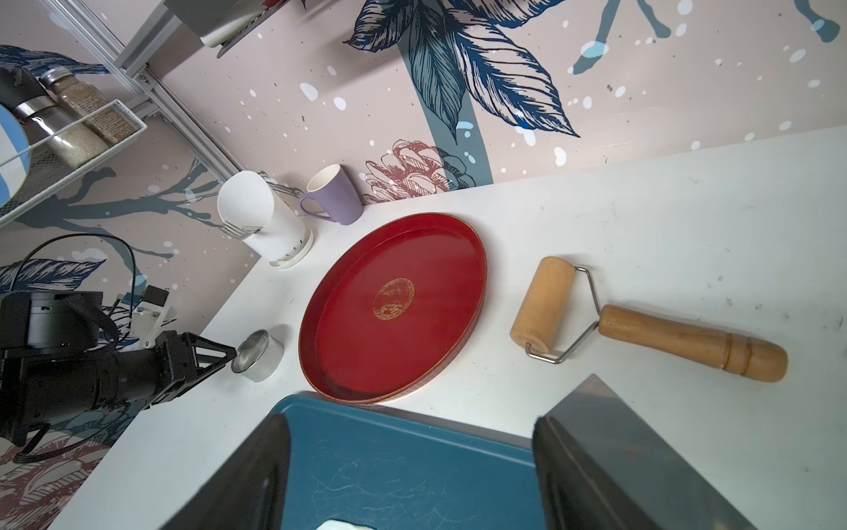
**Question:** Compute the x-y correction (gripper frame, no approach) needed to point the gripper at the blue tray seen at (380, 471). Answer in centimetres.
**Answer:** Left: 4.6 centimetres; down: 22.1 centimetres.

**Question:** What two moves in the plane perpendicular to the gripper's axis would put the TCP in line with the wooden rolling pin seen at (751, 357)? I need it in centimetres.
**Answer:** Right: 23.5 centimetres; down: 6.6 centimetres.

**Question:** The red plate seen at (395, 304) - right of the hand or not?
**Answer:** Nope.

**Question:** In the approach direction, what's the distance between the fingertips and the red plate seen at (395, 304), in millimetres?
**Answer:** About 304 millimetres.

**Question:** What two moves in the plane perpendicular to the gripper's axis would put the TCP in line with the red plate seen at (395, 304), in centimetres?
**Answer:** Left: 4.7 centimetres; down: 16.1 centimetres.

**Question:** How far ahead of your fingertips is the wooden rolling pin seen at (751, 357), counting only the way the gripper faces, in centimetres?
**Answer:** About 10.2 centimetres.

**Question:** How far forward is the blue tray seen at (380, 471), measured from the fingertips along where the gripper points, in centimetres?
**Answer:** About 11.6 centimetres.

